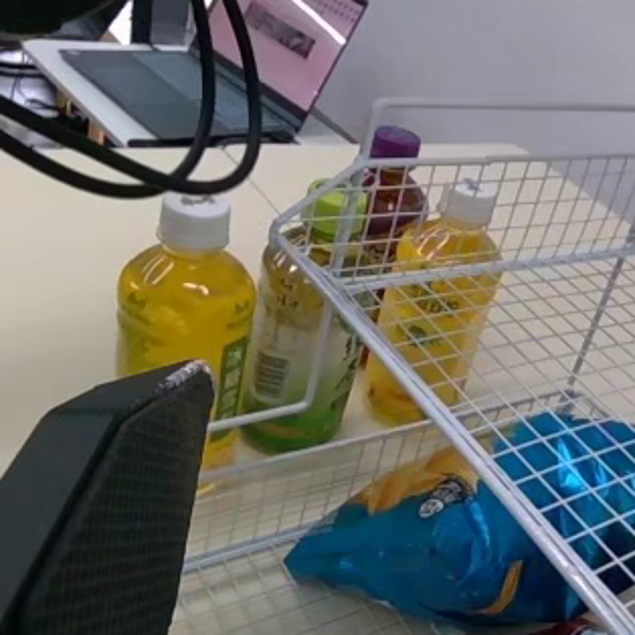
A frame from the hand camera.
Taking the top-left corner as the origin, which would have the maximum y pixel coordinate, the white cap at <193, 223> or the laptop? The white cap.
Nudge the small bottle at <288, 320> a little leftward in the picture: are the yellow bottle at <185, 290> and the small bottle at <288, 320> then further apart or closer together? Closer together.
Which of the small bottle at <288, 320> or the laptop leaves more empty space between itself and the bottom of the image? The laptop.
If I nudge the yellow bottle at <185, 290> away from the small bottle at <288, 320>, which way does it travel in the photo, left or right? Left.
